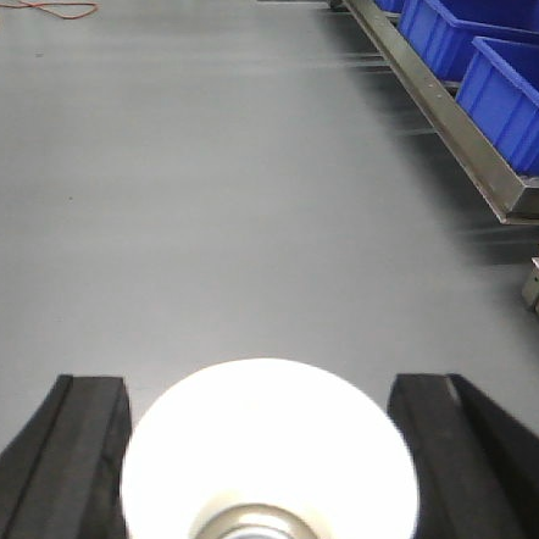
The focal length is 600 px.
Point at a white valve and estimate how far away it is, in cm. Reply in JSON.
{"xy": [262, 462], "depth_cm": 12.6}
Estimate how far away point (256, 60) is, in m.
1.880
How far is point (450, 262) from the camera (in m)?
1.224
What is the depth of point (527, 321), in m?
1.118
